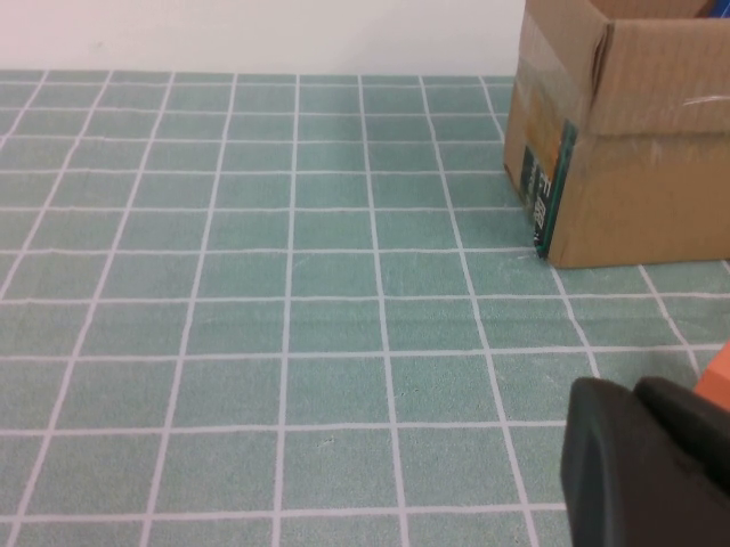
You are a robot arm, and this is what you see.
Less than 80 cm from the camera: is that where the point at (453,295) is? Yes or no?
yes
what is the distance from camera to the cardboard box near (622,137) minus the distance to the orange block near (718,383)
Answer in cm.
The gap is 5.6 cm.
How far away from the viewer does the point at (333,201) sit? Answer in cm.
I'd estimate 43.1 cm.
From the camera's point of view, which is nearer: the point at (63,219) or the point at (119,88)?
The point at (63,219), it seems.
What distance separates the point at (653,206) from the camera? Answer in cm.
I'd estimate 35.8 cm.
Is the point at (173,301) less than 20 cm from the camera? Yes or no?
no
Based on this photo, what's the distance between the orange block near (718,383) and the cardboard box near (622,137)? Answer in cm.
Best guess: 12.3 cm.
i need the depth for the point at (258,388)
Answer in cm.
Around 31.6 cm.
